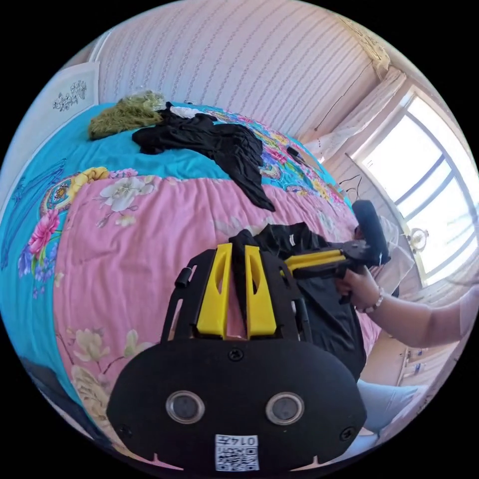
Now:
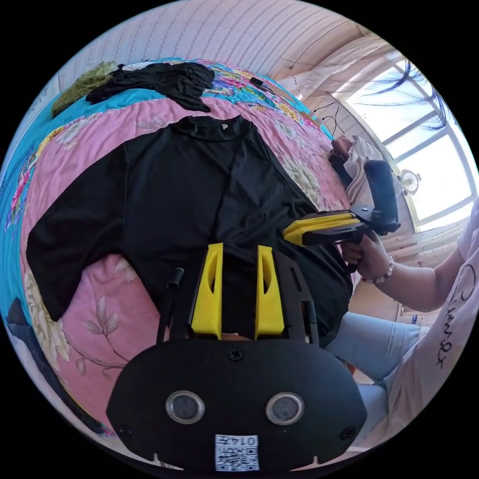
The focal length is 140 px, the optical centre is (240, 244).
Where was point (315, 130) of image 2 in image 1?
[341, 206]
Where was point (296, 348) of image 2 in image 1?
on the gripper
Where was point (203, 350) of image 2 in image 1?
on the gripper
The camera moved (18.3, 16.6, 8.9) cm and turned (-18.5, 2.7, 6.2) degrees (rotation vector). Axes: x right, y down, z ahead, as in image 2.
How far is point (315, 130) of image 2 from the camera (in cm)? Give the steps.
In image 1: (341, 206)
Lens distortion: too large to triangulate
Depth ≈ 79.6 cm
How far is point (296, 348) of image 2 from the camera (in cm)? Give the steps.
In image 1: it moves with the camera, so can't triangulate
Depth ≈ 4.6 cm
